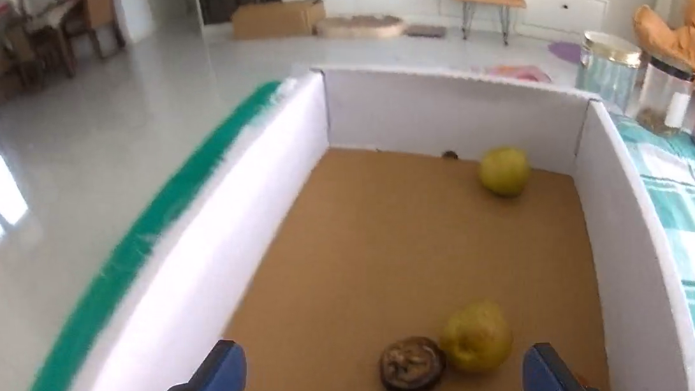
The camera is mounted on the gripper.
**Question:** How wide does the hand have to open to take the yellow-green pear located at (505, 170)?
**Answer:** About 5.1 centimetres.

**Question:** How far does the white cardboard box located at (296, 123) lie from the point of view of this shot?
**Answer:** About 35.7 centimetres.

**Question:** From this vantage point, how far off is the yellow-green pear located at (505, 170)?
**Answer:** About 35.6 centimetres.

